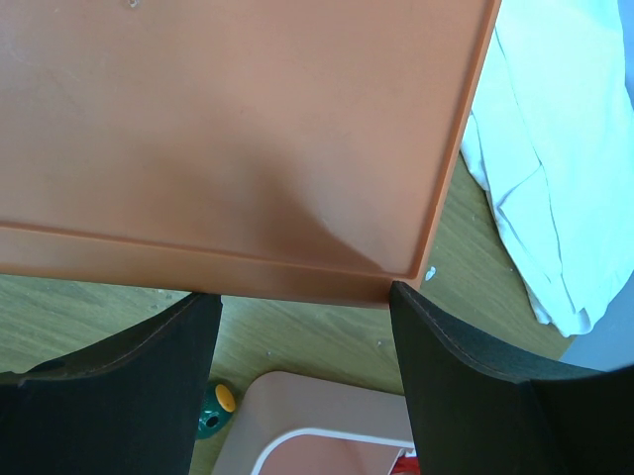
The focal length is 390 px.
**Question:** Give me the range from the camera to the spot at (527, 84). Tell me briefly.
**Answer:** 0.313 meters, roughly.

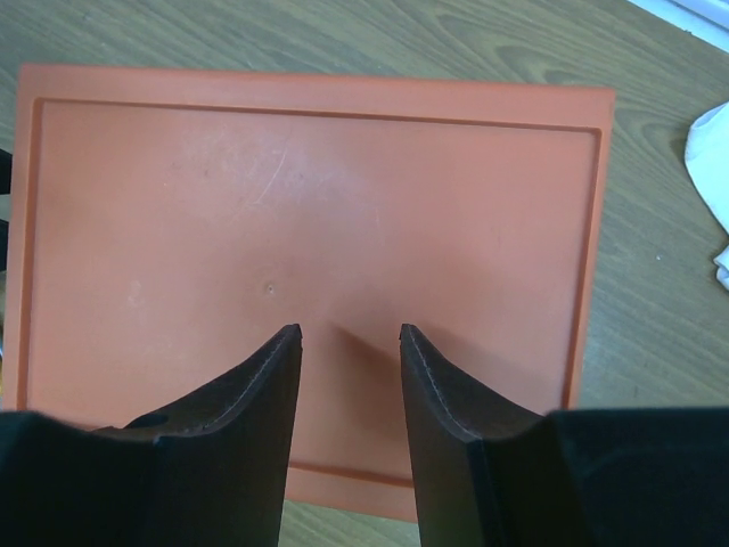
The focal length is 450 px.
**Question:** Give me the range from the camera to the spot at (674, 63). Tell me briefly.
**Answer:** 0.278 meters, roughly.

